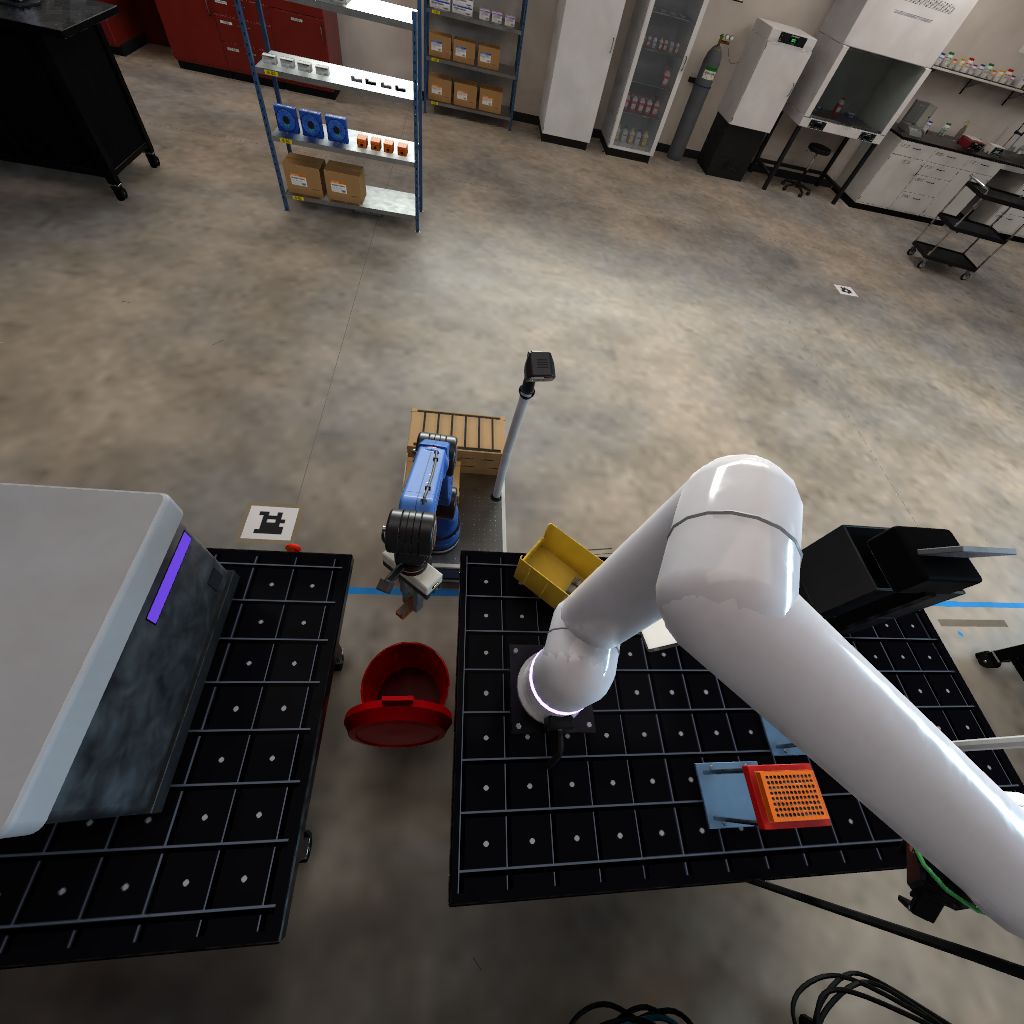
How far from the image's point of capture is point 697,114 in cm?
605.2

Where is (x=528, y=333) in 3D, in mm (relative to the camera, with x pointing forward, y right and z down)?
(3533, 137, -1481)

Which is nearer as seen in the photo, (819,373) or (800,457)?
(800,457)

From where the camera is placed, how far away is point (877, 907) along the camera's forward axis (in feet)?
5.910

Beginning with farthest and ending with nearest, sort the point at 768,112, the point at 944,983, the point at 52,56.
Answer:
1. the point at 768,112
2. the point at 52,56
3. the point at 944,983

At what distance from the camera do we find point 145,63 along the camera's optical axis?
200.85 inches

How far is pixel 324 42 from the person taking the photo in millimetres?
5010

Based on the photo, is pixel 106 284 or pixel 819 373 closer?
pixel 106 284

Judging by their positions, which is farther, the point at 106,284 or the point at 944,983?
the point at 106,284

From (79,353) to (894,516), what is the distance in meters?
5.582

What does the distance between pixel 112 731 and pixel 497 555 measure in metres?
0.864

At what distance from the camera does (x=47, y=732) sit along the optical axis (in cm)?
58.4

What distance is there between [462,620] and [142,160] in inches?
220.07

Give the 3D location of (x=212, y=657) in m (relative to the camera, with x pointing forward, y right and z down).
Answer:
(0.989, -0.695, 0.338)

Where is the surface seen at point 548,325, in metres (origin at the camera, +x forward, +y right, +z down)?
(3.642, 0.312, -1.595)

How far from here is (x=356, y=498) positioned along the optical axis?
242.6cm

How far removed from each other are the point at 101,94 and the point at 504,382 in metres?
3.860

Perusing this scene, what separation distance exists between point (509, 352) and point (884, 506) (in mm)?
3033

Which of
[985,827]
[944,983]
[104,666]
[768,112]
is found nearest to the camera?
[985,827]

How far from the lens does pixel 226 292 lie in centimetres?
317.0

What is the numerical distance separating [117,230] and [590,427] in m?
4.002

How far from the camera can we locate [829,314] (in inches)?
182.71

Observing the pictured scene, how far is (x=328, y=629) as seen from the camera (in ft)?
3.509
